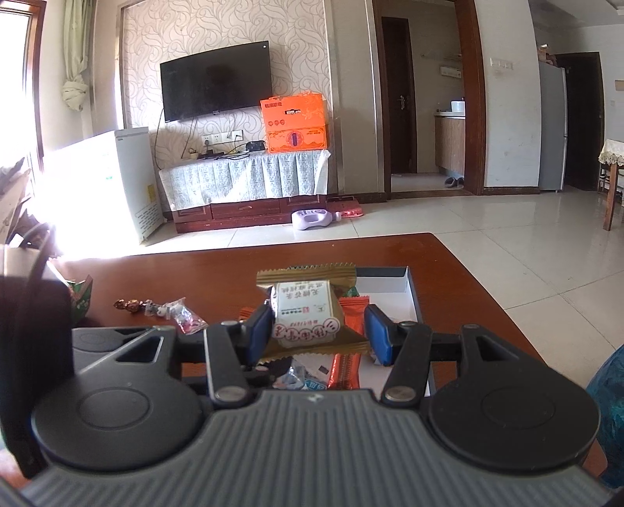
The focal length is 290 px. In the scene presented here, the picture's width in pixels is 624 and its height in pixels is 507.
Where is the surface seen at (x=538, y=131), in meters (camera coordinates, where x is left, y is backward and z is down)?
(-2.373, -2.279, -1.179)

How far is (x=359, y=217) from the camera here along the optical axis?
83.16 inches

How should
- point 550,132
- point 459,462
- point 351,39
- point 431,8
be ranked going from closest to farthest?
point 459,462, point 351,39, point 550,132, point 431,8

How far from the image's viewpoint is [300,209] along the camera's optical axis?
81.20 inches

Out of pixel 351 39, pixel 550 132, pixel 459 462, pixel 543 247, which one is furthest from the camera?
pixel 550 132

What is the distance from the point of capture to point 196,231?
210.2 cm

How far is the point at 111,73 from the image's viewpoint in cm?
187.2

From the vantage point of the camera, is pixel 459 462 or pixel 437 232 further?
pixel 437 232

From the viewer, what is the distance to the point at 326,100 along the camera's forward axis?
2137 mm

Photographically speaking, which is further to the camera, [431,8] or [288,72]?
[431,8]

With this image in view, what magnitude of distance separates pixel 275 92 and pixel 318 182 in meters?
0.895

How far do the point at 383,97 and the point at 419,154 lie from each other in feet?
5.517

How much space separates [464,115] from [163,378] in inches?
133.32

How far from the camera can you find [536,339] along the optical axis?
2.632ft

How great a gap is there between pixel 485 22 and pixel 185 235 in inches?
132.57

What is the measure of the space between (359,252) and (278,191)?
1531 mm

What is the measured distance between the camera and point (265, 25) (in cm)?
187.4

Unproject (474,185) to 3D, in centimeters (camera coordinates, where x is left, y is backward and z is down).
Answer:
(-157.4, -257.5, -55.5)

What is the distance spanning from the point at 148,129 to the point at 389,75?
9.536 feet

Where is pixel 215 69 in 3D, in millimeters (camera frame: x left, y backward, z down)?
(829, -1931, -1382)

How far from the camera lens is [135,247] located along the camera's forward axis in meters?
1.870

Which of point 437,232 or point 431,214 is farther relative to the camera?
point 431,214

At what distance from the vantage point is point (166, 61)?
1.926m
